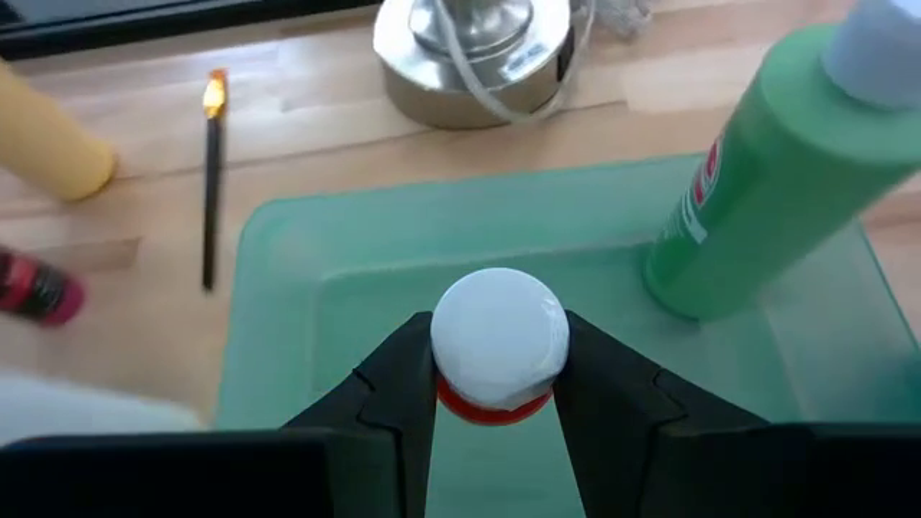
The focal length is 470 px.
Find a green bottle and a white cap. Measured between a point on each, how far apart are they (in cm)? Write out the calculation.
Green bottle: at (816, 148), depth ≈ 12.4 cm
White cap: at (500, 325), depth ≈ 9.0 cm
Offset in the image plane ≈ 9.8 cm
Depth offset = 12.4 − 9.0 = 3.4 cm
Distance = √(offset in the image plane² + depth offset²) = √(9.8² + 3.4²) = 10.4 cm
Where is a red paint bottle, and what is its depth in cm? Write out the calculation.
Position in the image: (39, 292)
Edge pixels: (27, 318), (45, 263)
Size in the image = √((45 − 27)² + (318 − 263)²) = 58 px
Real size ≈ 3.1 cm
Distance = focal length × real size ÷ size in the image = 470 × 3.1 ÷ 58 = 25.1 cm
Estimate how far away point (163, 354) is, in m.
0.262
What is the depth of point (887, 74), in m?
0.110
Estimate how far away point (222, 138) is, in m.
0.324
